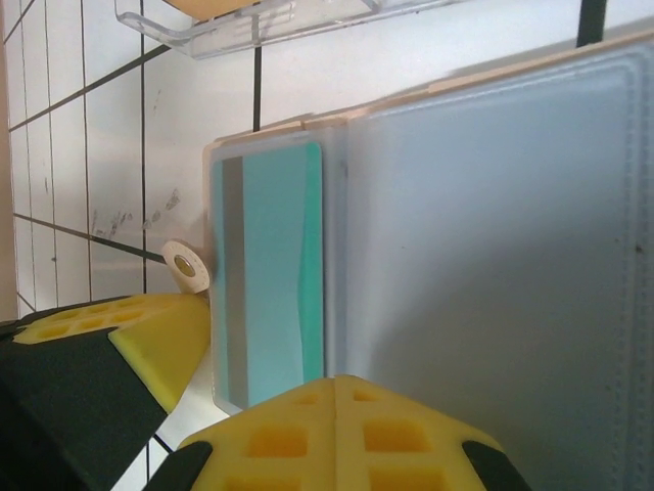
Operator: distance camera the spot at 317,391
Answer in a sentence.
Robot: The distance from the camera to the spot at 317,391 is 8.2 centimetres.
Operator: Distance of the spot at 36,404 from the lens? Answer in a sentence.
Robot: The camera sees the spot at 36,404 at a depth of 12.1 centimetres.
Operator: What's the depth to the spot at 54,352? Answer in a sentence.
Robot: The camera depth at the spot at 54,352 is 12.2 centimetres.
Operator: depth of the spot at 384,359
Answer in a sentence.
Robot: By my estimate, the spot at 384,359 is 10.3 centimetres from the camera.
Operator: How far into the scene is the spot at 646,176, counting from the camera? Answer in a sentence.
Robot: The spot at 646,176 appears at a camera distance of 6.6 centimetres.
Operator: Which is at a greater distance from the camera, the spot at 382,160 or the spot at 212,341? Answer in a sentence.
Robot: Of the spot at 382,160 and the spot at 212,341, the more distant from the viewpoint is the spot at 212,341.
